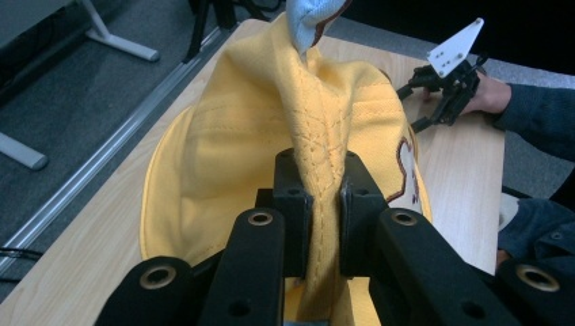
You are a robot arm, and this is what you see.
Operator: Say the depth of point column 84, row 159.
Robot: approx. 1.265 meters
Operator: Of point column 387, row 311 and the cap located at column 319, row 136, which sits deeper in the scene?
Robot: the cap located at column 319, row 136
Operator: In this picture, how far from the camera is point column 122, row 227?
Robot: approx. 0.449 meters
Operator: So how far away from us is point column 105, row 68 in this picture?
Robot: approx. 1.574 meters
Operator: Could you estimate how far point column 403, row 237 is from the camera?
Robot: approx. 0.067 meters
